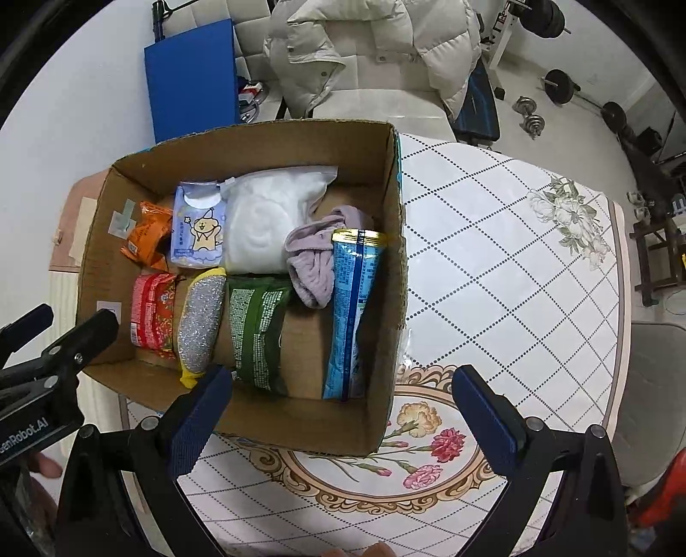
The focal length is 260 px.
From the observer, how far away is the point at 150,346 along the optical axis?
0.803 ft

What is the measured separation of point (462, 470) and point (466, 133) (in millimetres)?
1257

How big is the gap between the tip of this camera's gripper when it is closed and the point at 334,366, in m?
0.10

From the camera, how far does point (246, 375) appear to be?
218mm

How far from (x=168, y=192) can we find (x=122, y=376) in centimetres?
24.3

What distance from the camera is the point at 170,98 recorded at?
50.6cm

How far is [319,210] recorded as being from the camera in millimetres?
277

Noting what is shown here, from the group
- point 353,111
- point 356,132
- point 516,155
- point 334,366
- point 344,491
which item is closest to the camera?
point 356,132

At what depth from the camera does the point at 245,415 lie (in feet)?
0.63

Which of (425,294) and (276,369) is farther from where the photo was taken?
(425,294)

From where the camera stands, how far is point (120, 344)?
0.25 meters

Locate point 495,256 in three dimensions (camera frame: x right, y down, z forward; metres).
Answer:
(0.181, -0.040, 0.269)

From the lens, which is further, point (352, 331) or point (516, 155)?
point (516, 155)

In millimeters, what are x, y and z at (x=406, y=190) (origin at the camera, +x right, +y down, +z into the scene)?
(77, -116, 283)

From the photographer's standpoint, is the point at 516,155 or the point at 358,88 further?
the point at 516,155

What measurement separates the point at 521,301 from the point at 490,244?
0.258ft

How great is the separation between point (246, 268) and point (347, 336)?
0.12 meters

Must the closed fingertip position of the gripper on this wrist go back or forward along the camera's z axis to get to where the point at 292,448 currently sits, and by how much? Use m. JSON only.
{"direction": "forward", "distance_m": 0.023}

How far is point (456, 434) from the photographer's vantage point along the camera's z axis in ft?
0.82

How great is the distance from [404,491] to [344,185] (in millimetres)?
369

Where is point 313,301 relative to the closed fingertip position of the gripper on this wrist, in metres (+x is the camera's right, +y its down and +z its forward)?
(-0.023, -0.028, 0.084)

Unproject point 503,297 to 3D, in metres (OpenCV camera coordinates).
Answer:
(0.189, 0.008, 0.264)

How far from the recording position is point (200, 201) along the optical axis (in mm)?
255

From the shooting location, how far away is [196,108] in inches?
21.42

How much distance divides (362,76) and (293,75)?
0.20m

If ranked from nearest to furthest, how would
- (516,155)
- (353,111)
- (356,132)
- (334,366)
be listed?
(356,132) < (334,366) < (353,111) < (516,155)

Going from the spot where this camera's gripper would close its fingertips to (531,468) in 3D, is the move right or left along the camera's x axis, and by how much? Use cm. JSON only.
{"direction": "right", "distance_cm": 5.3}
